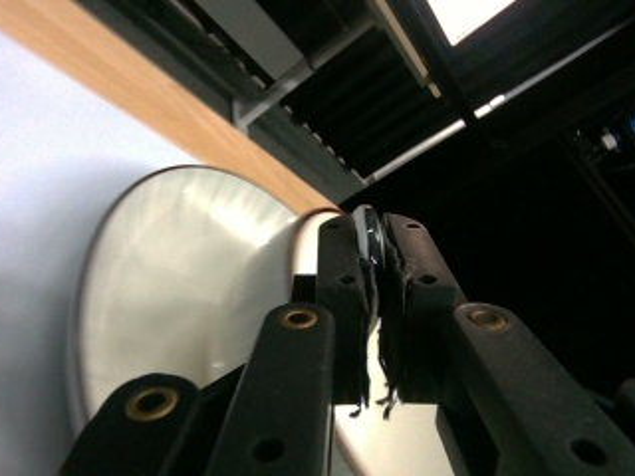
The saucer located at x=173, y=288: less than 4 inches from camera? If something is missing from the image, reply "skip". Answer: No
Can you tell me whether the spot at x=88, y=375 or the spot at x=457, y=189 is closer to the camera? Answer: The spot at x=88, y=375
